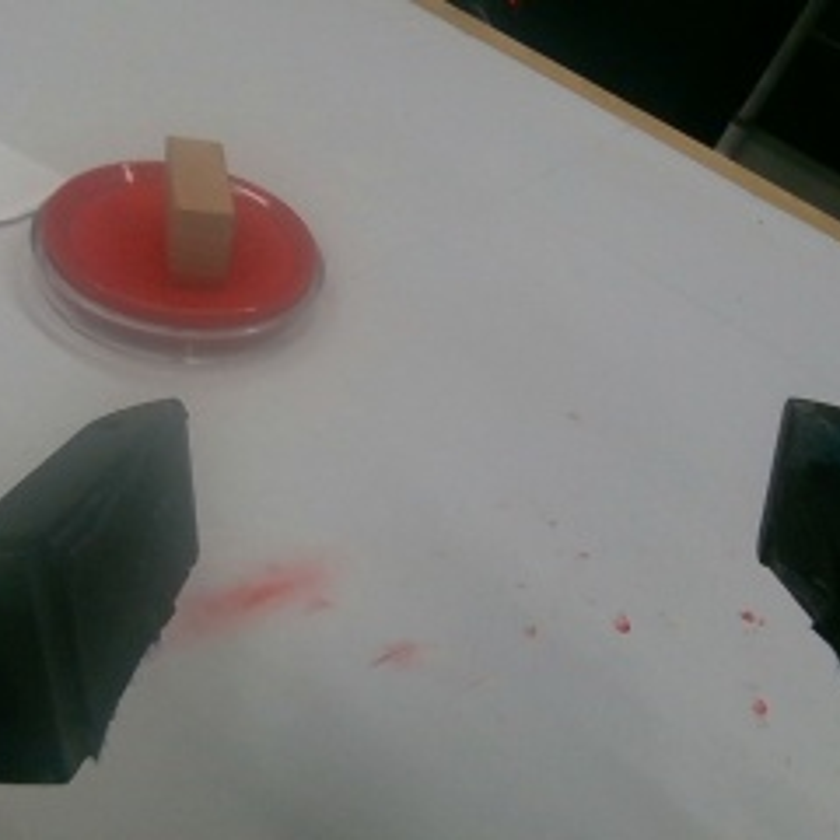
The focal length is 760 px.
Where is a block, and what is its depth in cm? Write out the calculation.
Pixel: (197, 208)
Edge pixels: (171, 210), (237, 208)
Span in the image = sqrt((237 - 171)^2 + (210 - 208)^2) = 66 px
Real span ≈ 1.6 cm
Depth = focal length * real span / span in the image = 760 * 1.6 / 66 = 18.4 cm
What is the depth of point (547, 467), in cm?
21.5
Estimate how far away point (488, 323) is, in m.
0.26
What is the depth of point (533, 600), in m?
0.18
